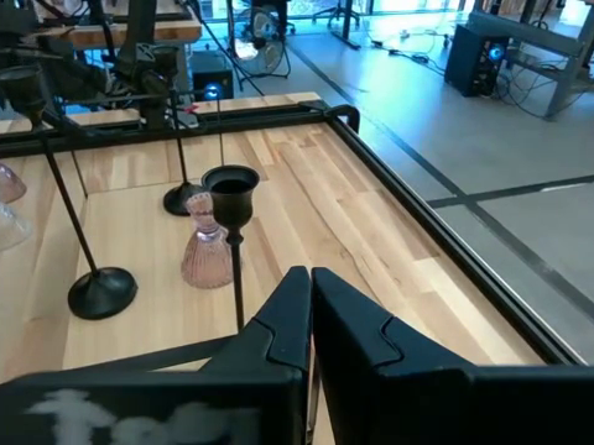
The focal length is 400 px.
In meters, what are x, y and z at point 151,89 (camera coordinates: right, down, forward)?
(-0.215, -0.196, 0.587)

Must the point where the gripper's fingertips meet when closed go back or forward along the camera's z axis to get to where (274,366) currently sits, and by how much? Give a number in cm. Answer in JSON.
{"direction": "back", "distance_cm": 5.0}

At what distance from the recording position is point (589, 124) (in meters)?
3.359

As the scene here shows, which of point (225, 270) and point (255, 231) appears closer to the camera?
point (225, 270)

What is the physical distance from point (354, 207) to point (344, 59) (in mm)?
4330

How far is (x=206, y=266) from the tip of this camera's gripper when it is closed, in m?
0.338

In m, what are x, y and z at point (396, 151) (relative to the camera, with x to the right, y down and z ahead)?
(0.691, -0.497, 2.881)

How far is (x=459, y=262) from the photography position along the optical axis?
21.41 inches

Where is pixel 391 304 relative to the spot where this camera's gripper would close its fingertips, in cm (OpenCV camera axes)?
(10.7, 7.9, 37.7)

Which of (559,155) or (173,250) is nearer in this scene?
(173,250)

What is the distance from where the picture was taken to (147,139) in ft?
2.585

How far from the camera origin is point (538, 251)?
2.098 m

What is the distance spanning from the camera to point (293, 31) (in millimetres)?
5458

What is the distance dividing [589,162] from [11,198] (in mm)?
3337

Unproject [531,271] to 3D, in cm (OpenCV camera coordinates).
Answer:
(110.9, 23.2, 197.8)

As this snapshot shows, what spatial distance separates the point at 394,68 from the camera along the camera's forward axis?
4361mm

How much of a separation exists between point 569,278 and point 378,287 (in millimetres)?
1861

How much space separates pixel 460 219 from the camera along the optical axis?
2.279 meters

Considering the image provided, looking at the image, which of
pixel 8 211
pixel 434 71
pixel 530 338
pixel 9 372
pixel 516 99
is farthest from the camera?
pixel 434 71

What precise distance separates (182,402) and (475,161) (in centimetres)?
307.0

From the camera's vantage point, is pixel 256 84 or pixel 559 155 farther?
pixel 256 84

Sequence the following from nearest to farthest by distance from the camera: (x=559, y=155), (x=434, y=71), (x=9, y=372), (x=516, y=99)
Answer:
1. (x=9, y=372)
2. (x=559, y=155)
3. (x=516, y=99)
4. (x=434, y=71)

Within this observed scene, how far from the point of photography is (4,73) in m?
0.277

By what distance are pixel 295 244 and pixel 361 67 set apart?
4225mm

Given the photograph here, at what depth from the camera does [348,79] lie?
159.19 inches

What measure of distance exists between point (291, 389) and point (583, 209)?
2.890 meters

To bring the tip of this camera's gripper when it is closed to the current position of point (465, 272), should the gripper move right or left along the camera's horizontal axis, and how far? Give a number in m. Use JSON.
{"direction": "right", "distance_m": 0.212}
